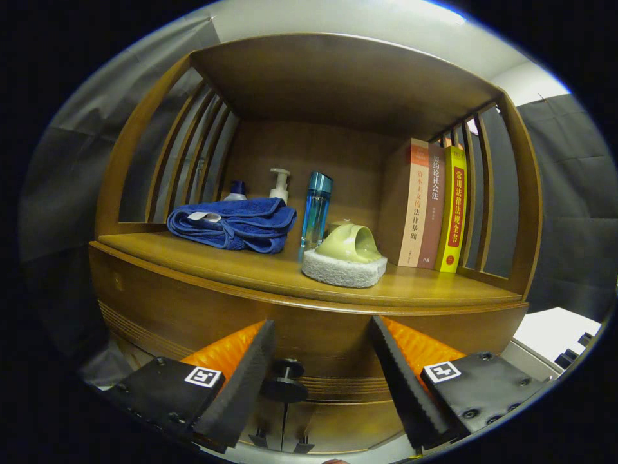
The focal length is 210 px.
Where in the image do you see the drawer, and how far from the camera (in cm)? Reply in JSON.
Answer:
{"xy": [322, 361], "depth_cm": 14.6}

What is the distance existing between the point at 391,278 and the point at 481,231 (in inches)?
7.82

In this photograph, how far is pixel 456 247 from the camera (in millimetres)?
317

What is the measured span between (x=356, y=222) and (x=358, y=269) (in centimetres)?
35.4

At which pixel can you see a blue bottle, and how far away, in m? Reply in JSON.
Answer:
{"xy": [316, 206], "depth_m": 0.470}

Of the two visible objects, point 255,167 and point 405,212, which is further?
point 255,167

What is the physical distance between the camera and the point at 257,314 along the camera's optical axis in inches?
5.94

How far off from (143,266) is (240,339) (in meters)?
0.138

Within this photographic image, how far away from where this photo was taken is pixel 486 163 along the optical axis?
24.9cm

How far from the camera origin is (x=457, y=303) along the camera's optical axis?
16.1 centimetres

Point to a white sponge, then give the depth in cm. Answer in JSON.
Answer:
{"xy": [345, 269], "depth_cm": 18.5}

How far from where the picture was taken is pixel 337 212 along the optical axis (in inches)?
20.65

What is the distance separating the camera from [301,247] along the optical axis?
0.415 metres

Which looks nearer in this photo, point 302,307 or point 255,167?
point 302,307

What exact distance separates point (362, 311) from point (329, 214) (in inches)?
15.47

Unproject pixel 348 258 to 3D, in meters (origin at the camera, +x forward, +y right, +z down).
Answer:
(0.194, 0.037, 0.028)

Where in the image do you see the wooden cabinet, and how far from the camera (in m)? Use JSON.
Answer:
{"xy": [316, 322], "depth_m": 0.149}

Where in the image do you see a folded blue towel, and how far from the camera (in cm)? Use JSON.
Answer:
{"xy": [232, 222], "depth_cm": 28.4}

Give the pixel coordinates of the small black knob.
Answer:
[285, 380]

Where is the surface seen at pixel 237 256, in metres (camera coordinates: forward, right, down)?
(0.247, -0.088, 0.034)

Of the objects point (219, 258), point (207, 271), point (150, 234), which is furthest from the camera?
point (150, 234)

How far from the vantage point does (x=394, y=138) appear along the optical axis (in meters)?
0.511

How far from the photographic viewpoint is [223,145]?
0.486 meters
